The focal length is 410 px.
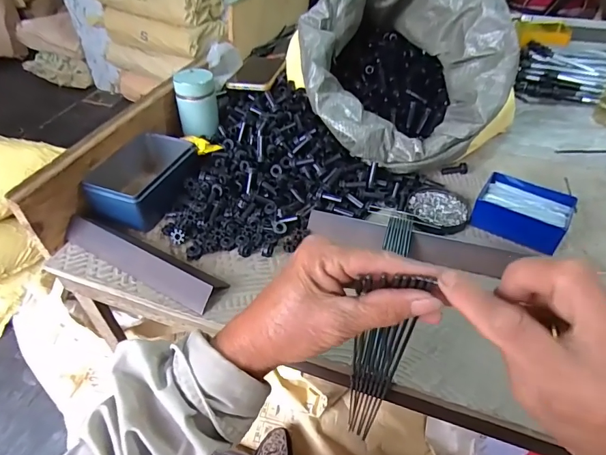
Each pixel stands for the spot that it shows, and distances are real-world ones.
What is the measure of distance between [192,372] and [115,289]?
31.2 centimetres

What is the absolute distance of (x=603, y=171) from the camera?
2.247 feet

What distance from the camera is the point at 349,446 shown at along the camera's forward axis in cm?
100.0

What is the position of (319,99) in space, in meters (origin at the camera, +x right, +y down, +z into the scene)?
(0.023, -0.187, 0.602)

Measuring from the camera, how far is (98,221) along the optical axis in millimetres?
568

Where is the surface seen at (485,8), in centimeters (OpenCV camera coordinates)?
(26.1, -31.3, 59.5)

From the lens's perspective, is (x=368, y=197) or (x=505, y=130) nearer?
(x=368, y=197)

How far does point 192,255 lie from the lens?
52.7 cm

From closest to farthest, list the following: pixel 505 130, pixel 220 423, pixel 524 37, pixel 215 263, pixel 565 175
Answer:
pixel 220 423
pixel 215 263
pixel 565 175
pixel 505 130
pixel 524 37

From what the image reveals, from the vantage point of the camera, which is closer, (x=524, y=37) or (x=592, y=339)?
(x=592, y=339)

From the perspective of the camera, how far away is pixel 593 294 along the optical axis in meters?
0.17

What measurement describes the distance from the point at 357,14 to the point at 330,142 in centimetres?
23.4

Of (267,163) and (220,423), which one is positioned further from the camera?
(267,163)

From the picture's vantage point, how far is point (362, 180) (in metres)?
0.61

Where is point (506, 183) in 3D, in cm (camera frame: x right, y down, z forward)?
(29.1, -6.3, 59.4)

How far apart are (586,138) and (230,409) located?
828 mm

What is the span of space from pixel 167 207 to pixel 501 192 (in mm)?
476

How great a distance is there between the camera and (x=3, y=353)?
1415 millimetres

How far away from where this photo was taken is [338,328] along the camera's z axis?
0.729 ft

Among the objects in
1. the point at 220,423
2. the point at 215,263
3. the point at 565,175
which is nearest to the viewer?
the point at 220,423

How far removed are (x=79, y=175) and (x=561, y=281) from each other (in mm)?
558

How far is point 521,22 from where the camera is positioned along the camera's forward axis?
3.367ft

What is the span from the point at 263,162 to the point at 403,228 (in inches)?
9.09
